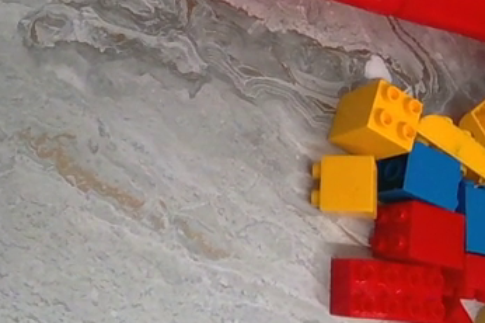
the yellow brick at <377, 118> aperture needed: 0.047 meters
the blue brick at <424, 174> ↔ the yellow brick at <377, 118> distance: 0.047 meters
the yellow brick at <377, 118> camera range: 0.301 meters
